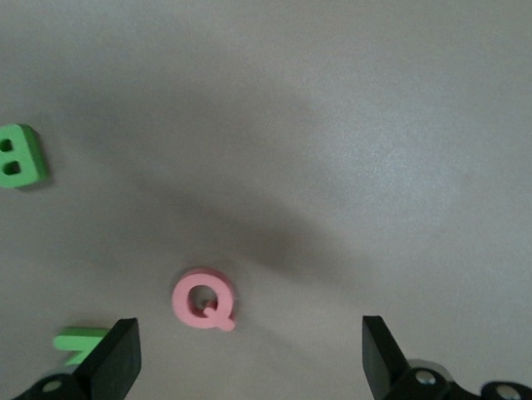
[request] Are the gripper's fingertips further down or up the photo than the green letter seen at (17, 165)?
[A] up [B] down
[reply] B
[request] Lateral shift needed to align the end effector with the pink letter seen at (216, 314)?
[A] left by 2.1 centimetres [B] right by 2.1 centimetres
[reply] A
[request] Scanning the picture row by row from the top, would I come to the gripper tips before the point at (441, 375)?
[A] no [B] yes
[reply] B
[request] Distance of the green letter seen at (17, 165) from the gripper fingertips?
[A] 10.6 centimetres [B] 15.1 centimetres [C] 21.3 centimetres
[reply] B
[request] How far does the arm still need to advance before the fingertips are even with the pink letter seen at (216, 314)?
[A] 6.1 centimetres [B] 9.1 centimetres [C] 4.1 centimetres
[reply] C
